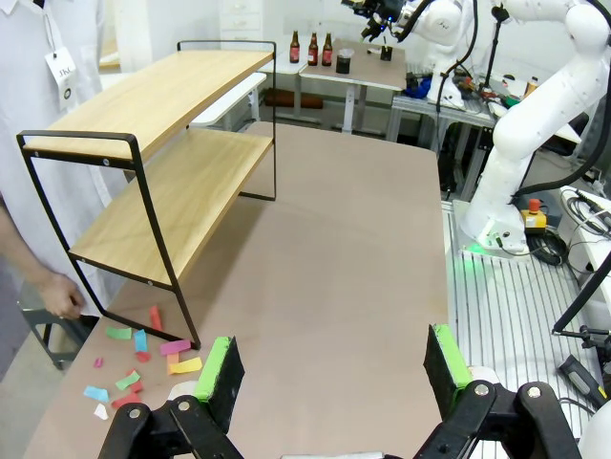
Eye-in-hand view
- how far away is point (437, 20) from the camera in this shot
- 801 millimeters
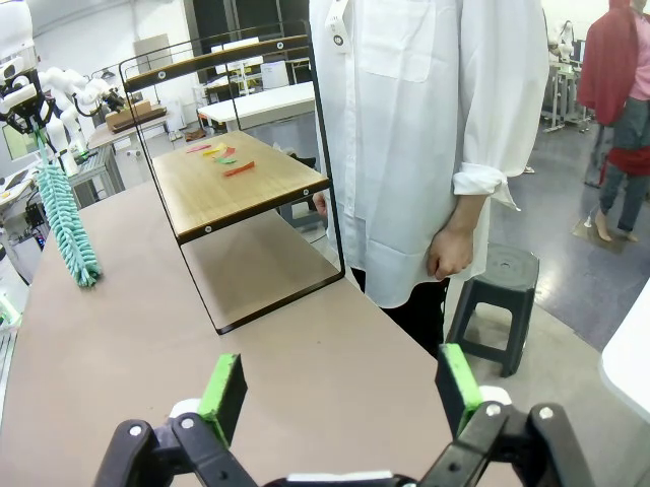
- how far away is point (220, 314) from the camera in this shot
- 518 millimeters
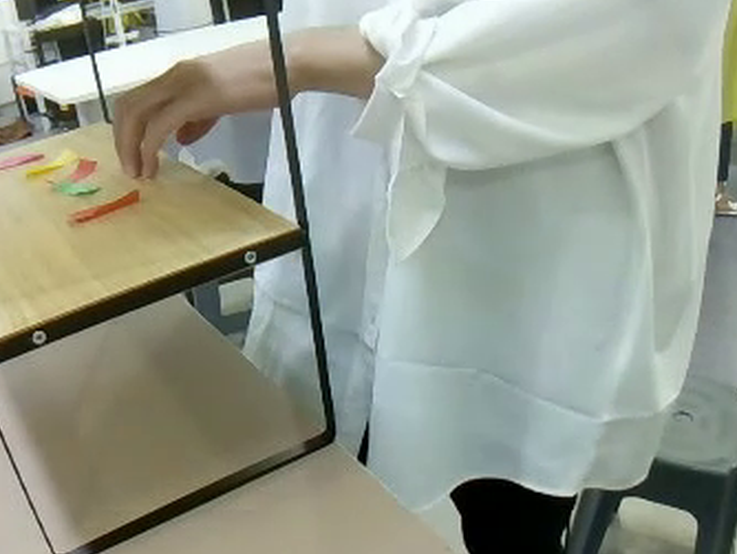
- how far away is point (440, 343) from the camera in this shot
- 587 millimeters
